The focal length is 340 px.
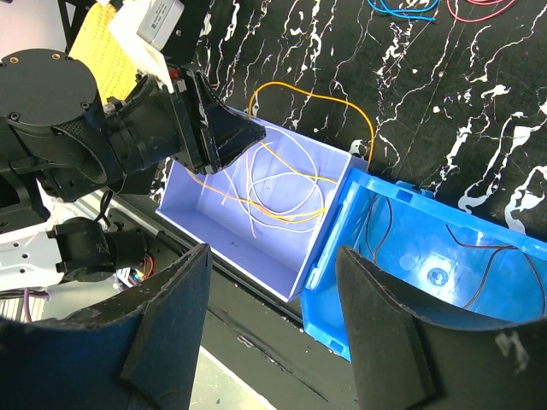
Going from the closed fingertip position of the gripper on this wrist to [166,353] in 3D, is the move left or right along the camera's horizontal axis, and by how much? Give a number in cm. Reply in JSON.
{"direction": "left", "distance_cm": 2.8}

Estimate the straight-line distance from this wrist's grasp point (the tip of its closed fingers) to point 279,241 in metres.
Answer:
0.287

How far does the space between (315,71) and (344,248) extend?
333 millimetres

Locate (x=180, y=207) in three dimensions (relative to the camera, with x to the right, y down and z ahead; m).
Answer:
(-0.137, -0.001, 0.478)

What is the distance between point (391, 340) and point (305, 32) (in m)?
0.425

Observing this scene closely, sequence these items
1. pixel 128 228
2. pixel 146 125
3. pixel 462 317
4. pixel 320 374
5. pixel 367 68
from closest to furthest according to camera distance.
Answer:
pixel 462 317 < pixel 146 125 < pixel 367 68 < pixel 320 374 < pixel 128 228

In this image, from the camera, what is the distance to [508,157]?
31.5 cm

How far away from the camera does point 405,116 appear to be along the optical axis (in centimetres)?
36.1

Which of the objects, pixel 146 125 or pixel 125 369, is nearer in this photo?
pixel 125 369

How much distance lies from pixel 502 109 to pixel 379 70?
0.132 meters

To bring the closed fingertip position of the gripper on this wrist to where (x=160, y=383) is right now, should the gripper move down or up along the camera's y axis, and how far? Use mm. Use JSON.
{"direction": "down", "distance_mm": 25}

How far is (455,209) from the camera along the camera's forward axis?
23.8 centimetres

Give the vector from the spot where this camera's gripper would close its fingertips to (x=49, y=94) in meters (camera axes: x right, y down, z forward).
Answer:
(-0.132, -0.087, 0.046)

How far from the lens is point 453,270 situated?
33.7cm

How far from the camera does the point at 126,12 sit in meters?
0.244

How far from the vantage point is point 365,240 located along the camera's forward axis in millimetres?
381

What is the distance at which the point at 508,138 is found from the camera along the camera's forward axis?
31.5 centimetres

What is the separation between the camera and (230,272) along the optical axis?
489 mm

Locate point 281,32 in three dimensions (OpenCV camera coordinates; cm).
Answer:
(0.6, -23.2, 43.7)

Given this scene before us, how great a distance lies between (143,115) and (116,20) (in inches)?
2.78

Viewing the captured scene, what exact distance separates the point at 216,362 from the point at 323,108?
1.281 feet

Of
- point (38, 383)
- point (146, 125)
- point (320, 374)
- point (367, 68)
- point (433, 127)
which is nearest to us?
point (38, 383)

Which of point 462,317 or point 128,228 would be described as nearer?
point 462,317

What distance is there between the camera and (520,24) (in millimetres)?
309

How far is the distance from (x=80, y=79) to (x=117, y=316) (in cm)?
18.8

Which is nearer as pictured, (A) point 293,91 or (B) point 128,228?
(A) point 293,91

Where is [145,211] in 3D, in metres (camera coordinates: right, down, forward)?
(-0.226, 0.005, 0.575)
